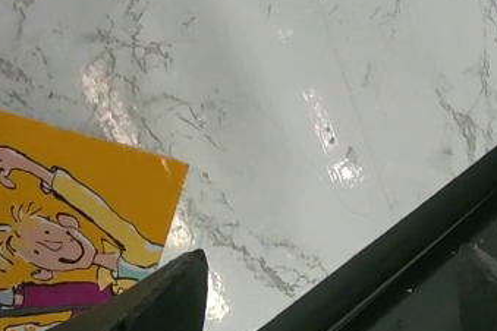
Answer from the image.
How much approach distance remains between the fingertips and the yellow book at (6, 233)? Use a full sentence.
Counting only the direction the gripper points, the yellow book at (6, 233) is ahead of the jaw tips by 0.021 m.

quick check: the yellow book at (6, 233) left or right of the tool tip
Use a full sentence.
To bring the tool in line with the yellow book at (6, 233), nudge it left.

